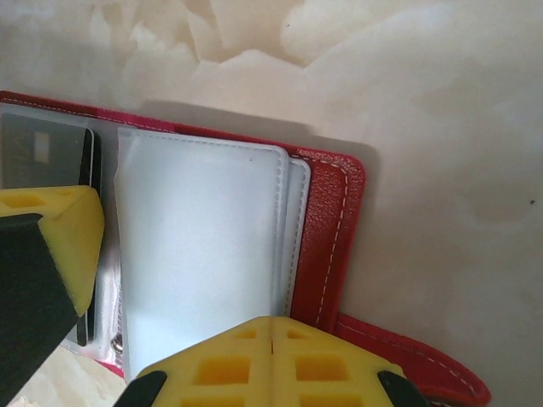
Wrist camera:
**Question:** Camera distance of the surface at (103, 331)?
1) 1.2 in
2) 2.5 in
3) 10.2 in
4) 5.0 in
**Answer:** 4

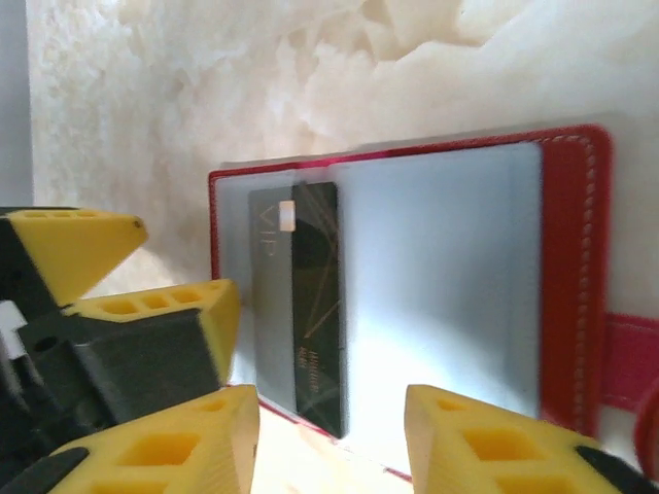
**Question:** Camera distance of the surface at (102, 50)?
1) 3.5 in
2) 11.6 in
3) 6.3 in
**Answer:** 2

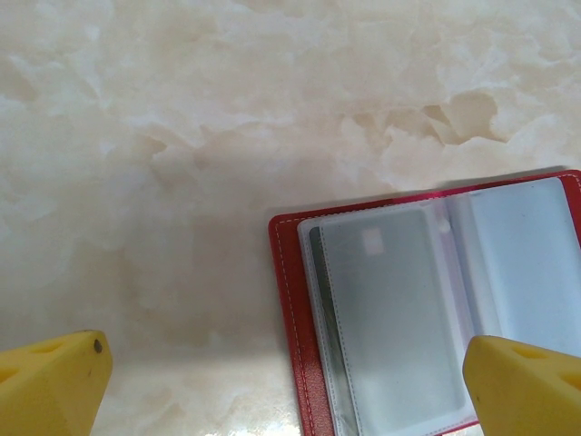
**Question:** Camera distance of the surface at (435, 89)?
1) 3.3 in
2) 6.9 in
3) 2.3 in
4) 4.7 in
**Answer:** 2

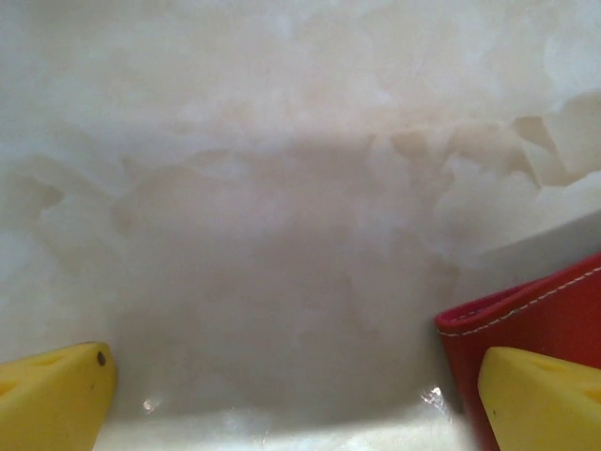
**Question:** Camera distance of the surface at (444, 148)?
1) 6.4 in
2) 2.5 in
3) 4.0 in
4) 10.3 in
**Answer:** 3

